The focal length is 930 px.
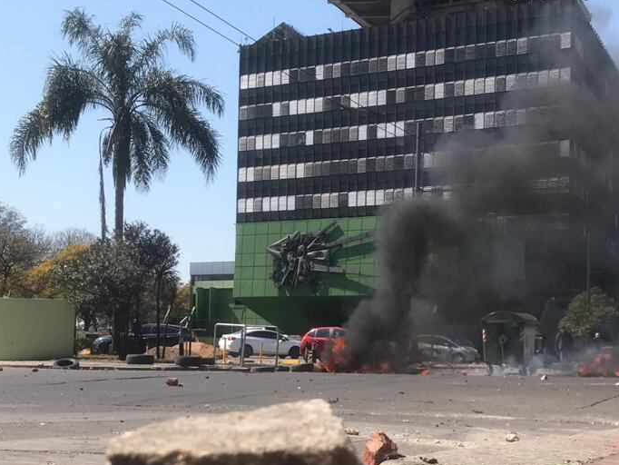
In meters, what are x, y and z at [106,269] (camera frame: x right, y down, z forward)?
(-6.27, 1.15, 28.77)

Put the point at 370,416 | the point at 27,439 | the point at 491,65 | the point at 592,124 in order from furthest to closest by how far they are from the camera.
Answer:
the point at 491,65 → the point at 592,124 → the point at 370,416 → the point at 27,439

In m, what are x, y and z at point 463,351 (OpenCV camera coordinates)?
(4.90, 3.80, 29.38)

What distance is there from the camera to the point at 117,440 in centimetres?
224

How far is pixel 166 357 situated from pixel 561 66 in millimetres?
16685

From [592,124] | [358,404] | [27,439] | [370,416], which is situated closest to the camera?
[27,439]

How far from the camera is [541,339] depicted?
27159mm

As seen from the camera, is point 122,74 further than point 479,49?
No

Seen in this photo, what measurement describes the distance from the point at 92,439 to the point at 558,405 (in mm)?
6073

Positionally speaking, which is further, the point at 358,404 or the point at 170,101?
the point at 170,101

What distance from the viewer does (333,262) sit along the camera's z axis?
2281 inches

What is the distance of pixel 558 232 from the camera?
111 ft

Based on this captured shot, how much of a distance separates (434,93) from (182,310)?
2431 cm

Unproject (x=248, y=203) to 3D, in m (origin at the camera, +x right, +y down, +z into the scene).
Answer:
(-4.12, -1.90, 62.95)

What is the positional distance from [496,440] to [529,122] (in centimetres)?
2188

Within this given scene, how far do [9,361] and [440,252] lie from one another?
1248 centimetres

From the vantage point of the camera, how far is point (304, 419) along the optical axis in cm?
237

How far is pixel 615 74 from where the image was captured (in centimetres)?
2679

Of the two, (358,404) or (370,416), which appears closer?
(370,416)

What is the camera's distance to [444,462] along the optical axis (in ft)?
15.2

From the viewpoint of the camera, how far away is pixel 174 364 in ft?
77.3

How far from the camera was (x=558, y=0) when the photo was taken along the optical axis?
4413cm

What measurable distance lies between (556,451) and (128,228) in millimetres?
37612
